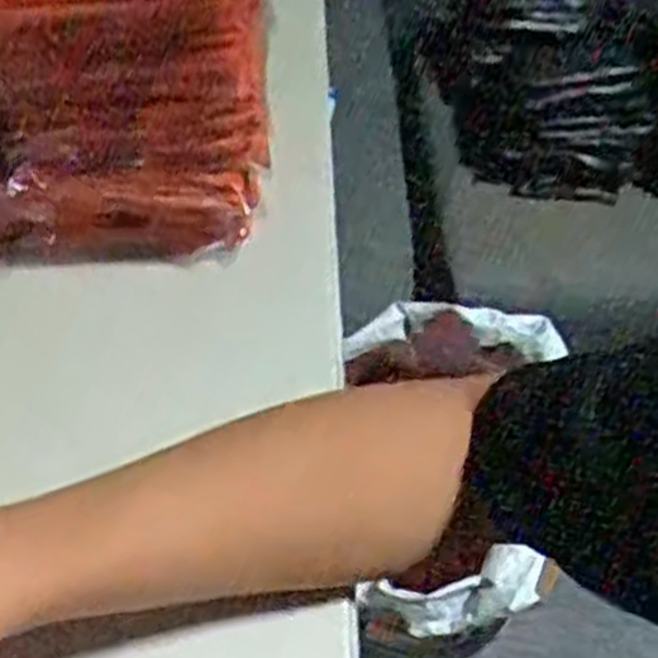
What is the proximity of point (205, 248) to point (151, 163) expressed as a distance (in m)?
0.06

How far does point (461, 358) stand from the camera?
0.92 m

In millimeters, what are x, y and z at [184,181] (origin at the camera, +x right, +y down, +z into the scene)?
(-75, -74, 516)

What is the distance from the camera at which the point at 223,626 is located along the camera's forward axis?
403mm

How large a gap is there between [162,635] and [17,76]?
269 millimetres

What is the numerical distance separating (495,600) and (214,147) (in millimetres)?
446

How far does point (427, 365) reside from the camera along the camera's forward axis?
93.5 centimetres

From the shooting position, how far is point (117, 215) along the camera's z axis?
52.6 centimetres

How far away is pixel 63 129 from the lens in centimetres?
48.8

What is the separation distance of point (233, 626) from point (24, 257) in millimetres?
250

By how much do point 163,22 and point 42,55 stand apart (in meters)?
0.06

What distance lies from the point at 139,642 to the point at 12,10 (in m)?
0.28

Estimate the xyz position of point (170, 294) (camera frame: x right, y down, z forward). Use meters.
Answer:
(-0.092, -0.019, 0.567)

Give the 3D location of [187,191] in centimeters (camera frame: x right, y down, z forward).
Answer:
(-7.4, -6.9, 52.1)

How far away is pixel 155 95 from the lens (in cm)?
47.7

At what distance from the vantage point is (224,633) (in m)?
0.40

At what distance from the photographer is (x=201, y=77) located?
477mm

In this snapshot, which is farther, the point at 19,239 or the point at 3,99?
the point at 19,239

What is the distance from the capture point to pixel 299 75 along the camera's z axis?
0.98m
